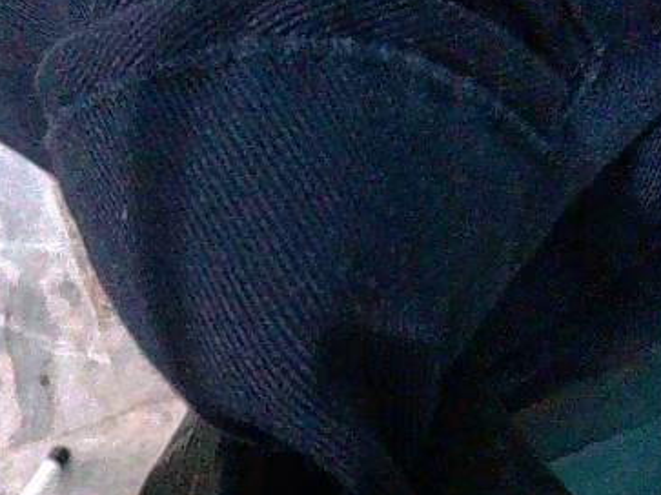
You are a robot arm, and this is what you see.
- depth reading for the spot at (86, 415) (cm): 107.3
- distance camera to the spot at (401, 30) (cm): 5.8
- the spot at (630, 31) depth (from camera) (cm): 7.2
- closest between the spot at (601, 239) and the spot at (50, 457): spot at (601, 239)
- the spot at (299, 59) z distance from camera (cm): 5.6
